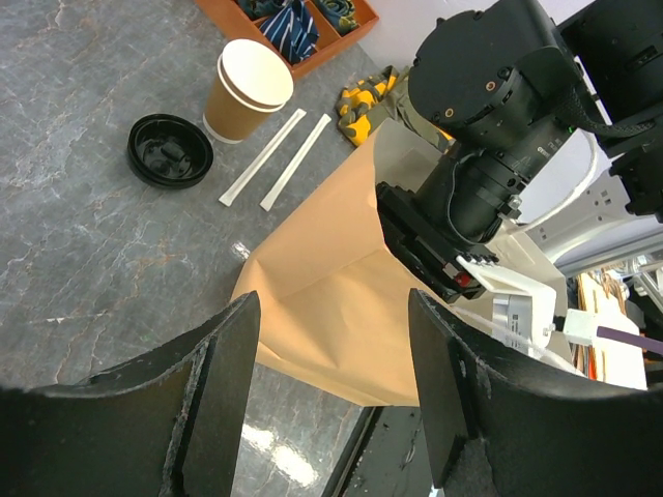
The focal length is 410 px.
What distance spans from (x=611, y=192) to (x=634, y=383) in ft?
2.31

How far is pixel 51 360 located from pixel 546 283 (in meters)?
0.44

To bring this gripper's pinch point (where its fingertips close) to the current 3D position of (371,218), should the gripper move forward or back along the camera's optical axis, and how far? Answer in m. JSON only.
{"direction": "forward", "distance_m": 0.080}

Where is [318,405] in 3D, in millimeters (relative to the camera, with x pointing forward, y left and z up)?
(475, 22, -182)

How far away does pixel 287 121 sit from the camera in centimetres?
61.8

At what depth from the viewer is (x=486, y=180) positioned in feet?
0.84

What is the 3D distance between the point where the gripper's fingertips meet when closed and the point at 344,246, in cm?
9.5

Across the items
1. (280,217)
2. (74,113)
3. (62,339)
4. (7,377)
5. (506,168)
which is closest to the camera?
(506,168)

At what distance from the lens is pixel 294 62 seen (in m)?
0.61

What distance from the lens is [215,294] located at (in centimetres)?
45.1

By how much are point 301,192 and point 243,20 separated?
260 millimetres

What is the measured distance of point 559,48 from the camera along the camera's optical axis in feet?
0.58

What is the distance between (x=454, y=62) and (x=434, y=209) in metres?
0.10

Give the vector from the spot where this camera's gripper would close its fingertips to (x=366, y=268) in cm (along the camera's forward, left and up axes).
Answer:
(8.7, -1.8, 0.8)

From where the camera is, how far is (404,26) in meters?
0.82

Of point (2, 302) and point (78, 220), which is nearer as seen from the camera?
point (2, 302)

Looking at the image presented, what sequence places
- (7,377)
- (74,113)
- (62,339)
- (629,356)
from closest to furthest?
(7,377), (62,339), (74,113), (629,356)

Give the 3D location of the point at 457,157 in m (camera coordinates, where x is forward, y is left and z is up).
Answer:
(0.264, -0.078, 0.060)

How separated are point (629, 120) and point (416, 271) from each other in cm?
14.6

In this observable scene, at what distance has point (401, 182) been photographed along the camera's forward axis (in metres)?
0.34

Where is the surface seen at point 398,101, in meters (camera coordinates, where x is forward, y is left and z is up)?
(0.763, -0.114, 0.279)

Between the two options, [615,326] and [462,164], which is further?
[615,326]

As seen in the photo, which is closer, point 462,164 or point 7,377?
point 462,164

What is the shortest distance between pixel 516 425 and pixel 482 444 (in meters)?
0.02

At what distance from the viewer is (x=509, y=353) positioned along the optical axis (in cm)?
9.1

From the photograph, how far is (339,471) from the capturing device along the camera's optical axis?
0.46 m

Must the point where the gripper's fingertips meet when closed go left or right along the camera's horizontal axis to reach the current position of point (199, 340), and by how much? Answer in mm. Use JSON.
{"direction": "left", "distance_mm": 32}
